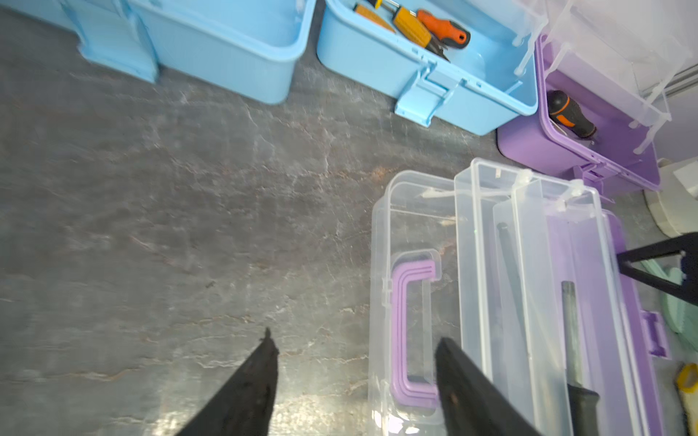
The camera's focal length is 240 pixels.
**Question:** I'm about to grab the latch at x=427, y=93. How wide is it? Report lengths in cm.
**Answer:** 6.1 centimeters.

**Question:** Give me the range from the camera to the latch at x=427, y=93. Report lengths in cm.
**Answer:** 27.1 centimeters.

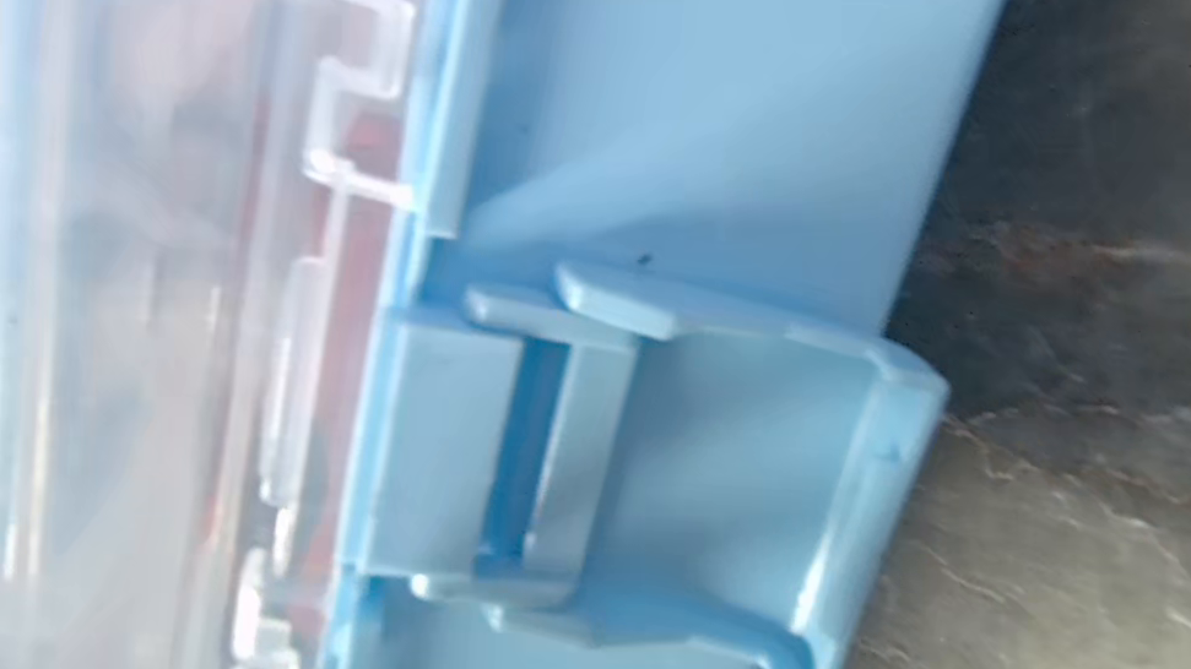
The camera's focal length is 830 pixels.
**Question:** I'm about to grab the blue latch. How wide is it? Report lengths in cm.
**Answer:** 4.2 centimeters.

**Question:** Give me the range from the camera to the blue latch. Report lengths in cm.
**Answer:** 10.0 centimeters.

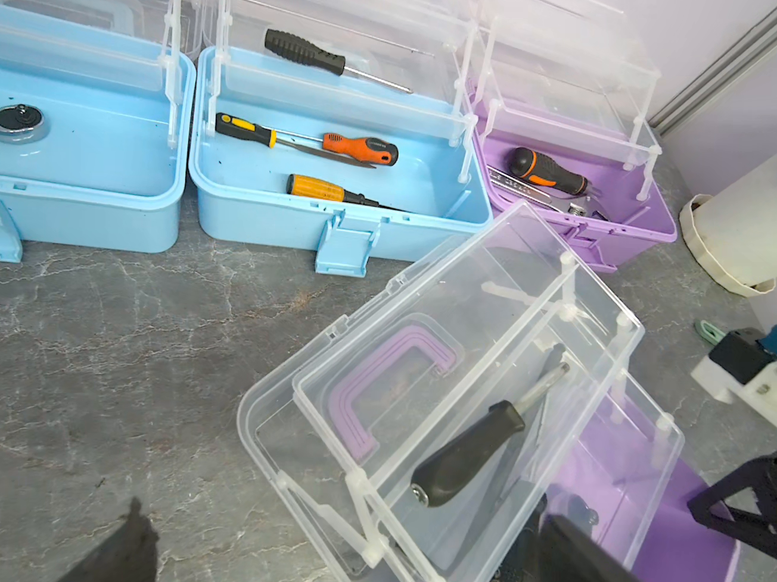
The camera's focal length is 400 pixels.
**Question:** Give me the range from the camera to the latch at x=350, y=235. Report lengths in cm.
**Answer:** 34.0 centimeters.

